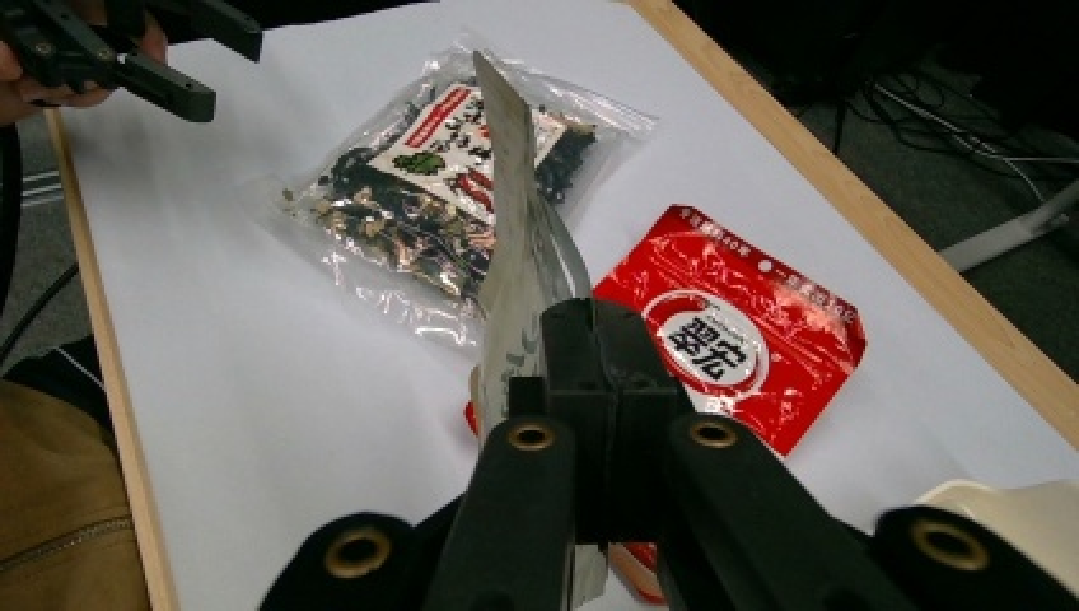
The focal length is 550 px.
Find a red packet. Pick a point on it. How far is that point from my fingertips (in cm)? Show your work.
Where the fingertips would meet: at (582, 348), depth ≈ 11.2 cm
Red packet: at (759, 337), depth ≈ 35.0 cm
Ahead = object depth − fingertip depth = 35.0 − 11.2 = 23.8 cm
Right of the fingertips ≈ 13.2 cm
Down from the fingertips ≈ 1.1 cm
Distance = √(ahead² + right² + down²) = √(23.8² + 13.2² + 1.1²) = 27.2 cm
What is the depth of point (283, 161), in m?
0.403
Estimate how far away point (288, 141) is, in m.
0.413
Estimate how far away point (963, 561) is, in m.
0.053
